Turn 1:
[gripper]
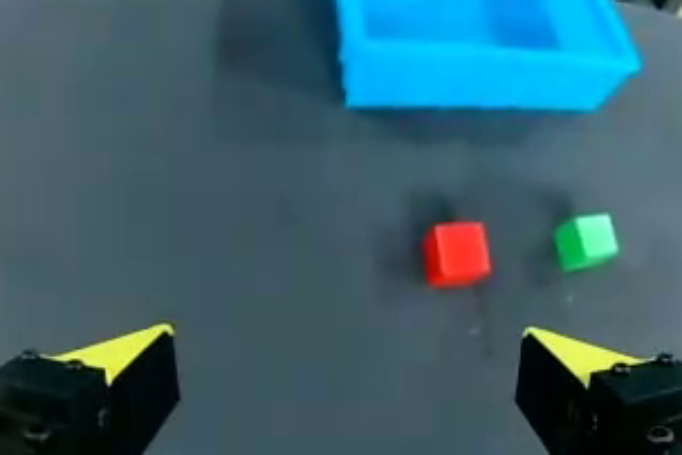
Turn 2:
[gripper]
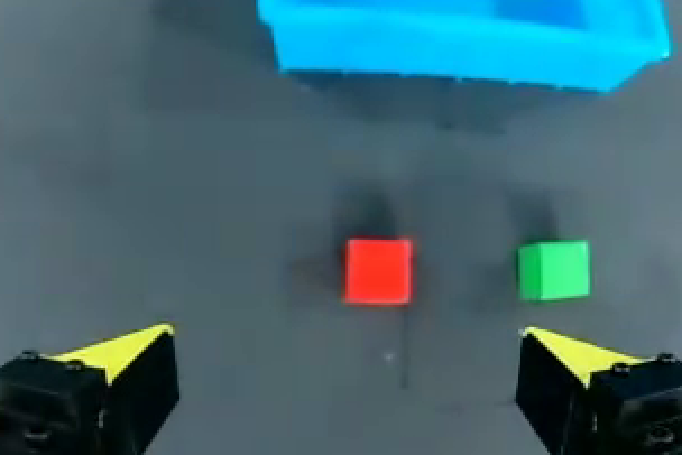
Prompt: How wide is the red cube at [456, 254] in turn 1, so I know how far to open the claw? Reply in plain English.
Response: About 1.5 in, judging by the image.

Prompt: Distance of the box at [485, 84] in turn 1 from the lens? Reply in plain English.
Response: It's roughly 12.6 in from the lens.

